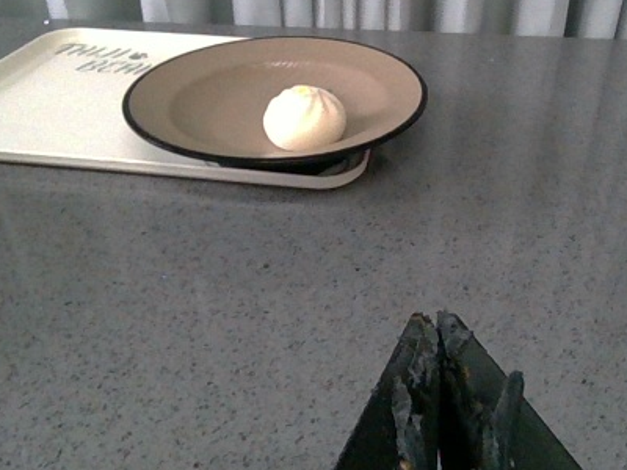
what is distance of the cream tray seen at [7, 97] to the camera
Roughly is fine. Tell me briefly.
The depth is 58 cm.

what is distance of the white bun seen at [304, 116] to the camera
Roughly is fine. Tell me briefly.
The depth is 42 cm.

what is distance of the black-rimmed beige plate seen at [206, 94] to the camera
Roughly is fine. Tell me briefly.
The depth is 51 cm.

